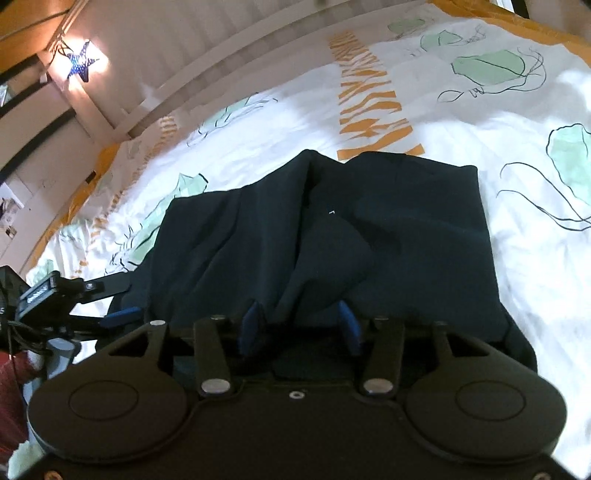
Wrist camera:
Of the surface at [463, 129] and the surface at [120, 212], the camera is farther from the surface at [120, 212].
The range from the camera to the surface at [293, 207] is 218 mm.
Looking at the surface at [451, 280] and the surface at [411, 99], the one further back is the surface at [411, 99].
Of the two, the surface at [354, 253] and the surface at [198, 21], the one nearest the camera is the surface at [354, 253].
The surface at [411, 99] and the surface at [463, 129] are 131 mm apart.
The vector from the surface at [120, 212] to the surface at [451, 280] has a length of 836 mm.
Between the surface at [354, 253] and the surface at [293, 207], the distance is 65 mm.
